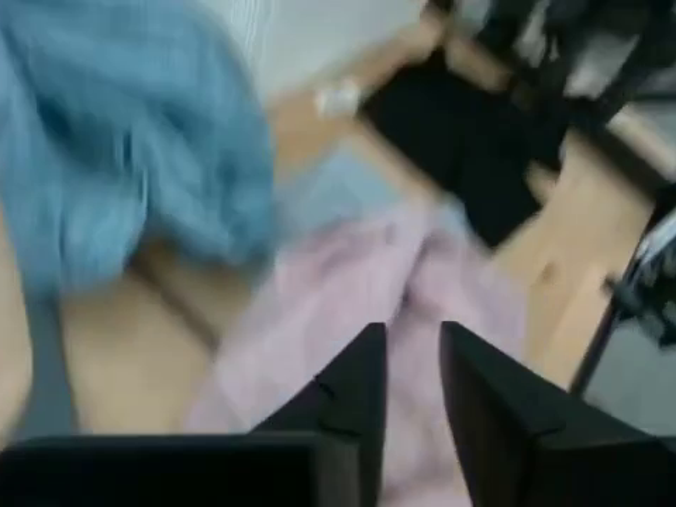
Q1. Of the two, the spot at pixel column 237, row 316 and the spot at pixel column 549, row 97, which one is farther back?
A1. The spot at pixel column 549, row 97

Q2. Of the two, the spot at pixel column 280, row 272 and the spot at pixel column 202, row 375, which one is farther back?
A2. The spot at pixel column 202, row 375

Q3. depth of the spot at pixel column 9, row 92
A3. ~327 millimeters

Q4. From where this photo was taken, how far away is the spot at pixel column 73, row 92?
A4. ~348 millimeters

Q5. I'd like the distance from the camera to the spot at pixel column 290, row 276.
A5. ~326 millimeters

